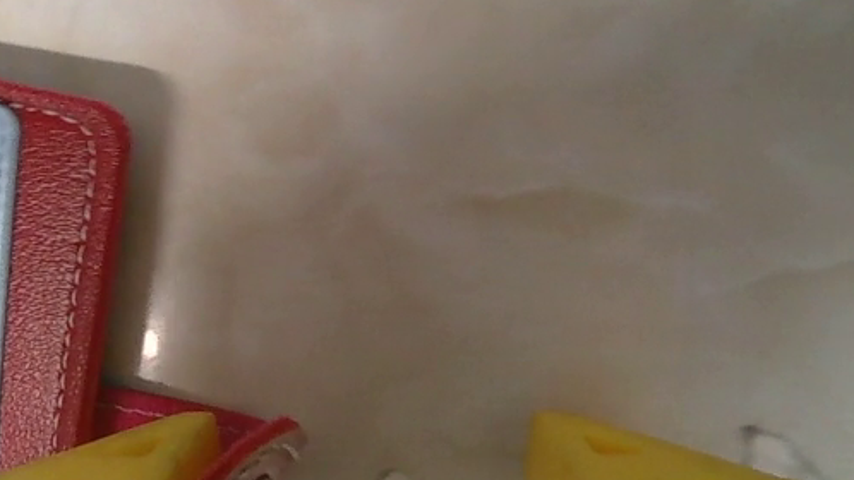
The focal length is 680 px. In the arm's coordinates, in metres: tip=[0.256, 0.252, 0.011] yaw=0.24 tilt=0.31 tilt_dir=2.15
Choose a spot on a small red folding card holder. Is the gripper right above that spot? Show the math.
Small red folding card holder: at (60, 235)
Where the gripper would land: (375, 432)
Offset right in the picture ≈ -0.041 m
Offset up in the picture ≈ 0.030 m
Picture right, in the arm's axes = (cos(yaw), sin(yaw)) = (cos(0.24), sin(0.24)) = (0.971, 0.238)
Picture up, in the arm's axes = (-sin(yaw), cos(yaw)) = (-0.238, 0.971)
Move = offset right × picture right + offset up × picture up = -0.041 × (0.971, 0.238) + 0.030 × (-0.238, 0.971) = (-0.047, 0.019) m
New position = tip + move = (0.256, 0.252) + (-0.047, 0.019) = (0.209, 0.271) m
Length of the move = √((-0.047)² + 0.019²) = 0.051 m
Lined up (within 0.02 m)? 0.051 ≥ 0.02, so no
